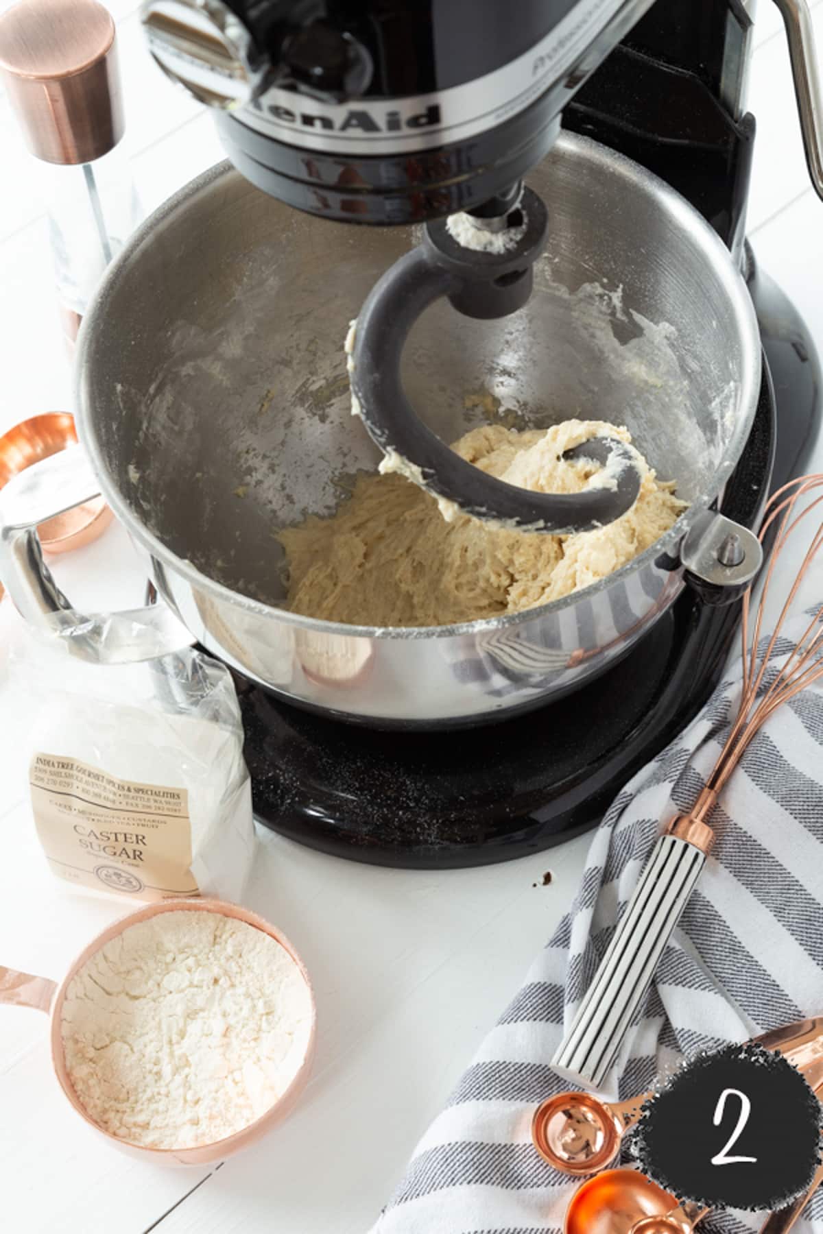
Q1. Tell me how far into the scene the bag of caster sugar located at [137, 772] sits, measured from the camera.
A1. It's about 78.9 centimeters away.

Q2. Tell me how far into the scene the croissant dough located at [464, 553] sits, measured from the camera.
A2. It's about 86.0 centimeters away.

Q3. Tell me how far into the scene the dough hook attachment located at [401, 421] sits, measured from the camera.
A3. It's about 64.8 centimeters away.

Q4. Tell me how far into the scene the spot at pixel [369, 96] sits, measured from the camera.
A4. It's about 55.0 centimeters away.

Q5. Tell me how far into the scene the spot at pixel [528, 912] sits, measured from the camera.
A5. It's about 82.7 centimeters away.

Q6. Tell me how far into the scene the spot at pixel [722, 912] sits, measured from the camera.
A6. It's about 79.0 centimeters away.

